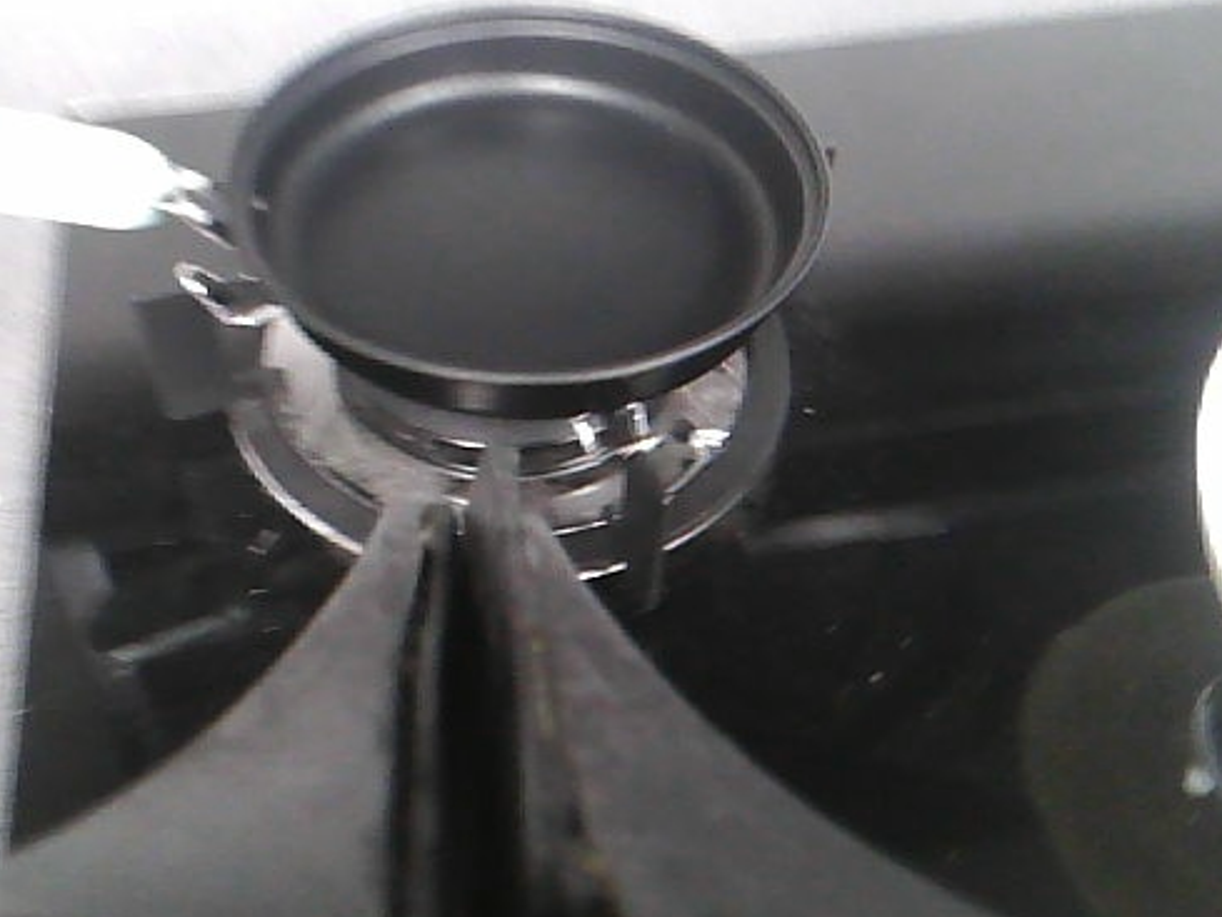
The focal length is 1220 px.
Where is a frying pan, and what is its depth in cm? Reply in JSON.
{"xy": [526, 213], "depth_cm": 36.9}
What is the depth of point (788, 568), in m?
0.345
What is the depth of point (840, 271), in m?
0.436
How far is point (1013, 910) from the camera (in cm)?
27.9
